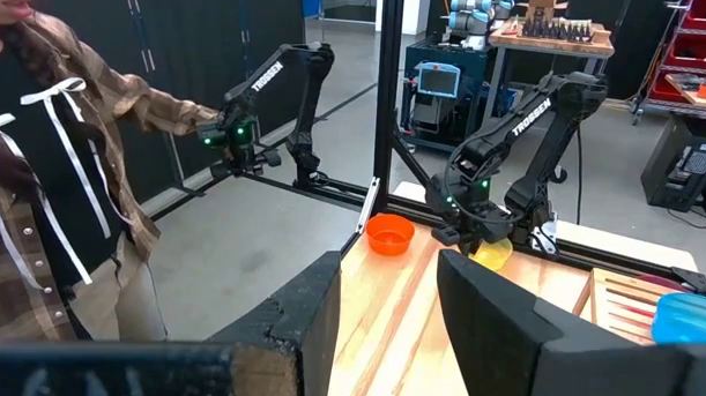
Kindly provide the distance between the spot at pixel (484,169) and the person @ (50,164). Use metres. 0.70 m.
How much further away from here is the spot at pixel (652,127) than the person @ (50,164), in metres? 3.13 m.
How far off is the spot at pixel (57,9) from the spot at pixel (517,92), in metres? 2.92 m.
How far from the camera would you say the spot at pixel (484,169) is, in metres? 0.72 m.
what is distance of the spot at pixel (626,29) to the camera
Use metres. 3.48 m.
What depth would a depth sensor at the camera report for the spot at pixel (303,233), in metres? 2.20 m.
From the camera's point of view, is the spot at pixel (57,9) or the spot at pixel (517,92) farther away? The spot at pixel (517,92).
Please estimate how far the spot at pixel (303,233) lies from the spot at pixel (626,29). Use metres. 3.62 m.
